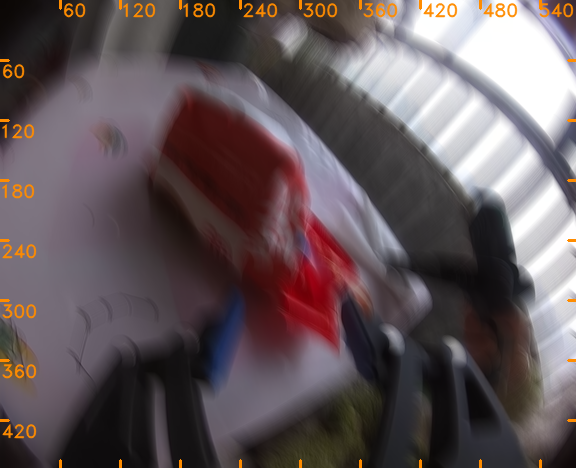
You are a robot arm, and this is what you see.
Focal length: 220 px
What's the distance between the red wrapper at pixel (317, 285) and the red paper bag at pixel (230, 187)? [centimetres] around 8.5 cm
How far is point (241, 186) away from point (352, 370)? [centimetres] around 16.3 cm
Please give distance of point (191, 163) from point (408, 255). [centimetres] around 102.8 cm
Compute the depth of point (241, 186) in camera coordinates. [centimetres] around 11.6 cm
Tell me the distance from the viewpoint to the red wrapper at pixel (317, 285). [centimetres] around 15.0 cm
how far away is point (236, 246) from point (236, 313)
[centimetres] around 4.0 cm
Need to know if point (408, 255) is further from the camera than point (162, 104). yes
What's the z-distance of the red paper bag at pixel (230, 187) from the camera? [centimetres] around 11.9 cm
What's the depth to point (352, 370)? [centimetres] around 15.7 cm
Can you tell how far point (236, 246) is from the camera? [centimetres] around 12.6 cm
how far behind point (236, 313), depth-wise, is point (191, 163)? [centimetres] around 2.7 cm
